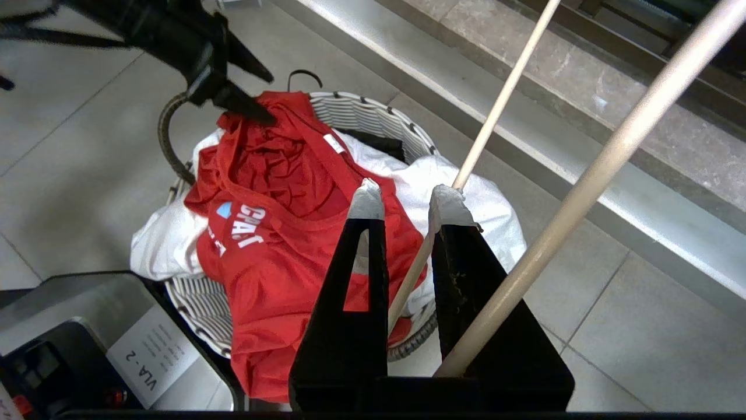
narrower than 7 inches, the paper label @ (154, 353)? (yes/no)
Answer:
Yes
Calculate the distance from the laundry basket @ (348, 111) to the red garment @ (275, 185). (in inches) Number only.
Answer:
6.3
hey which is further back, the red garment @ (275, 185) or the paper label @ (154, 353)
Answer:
paper label
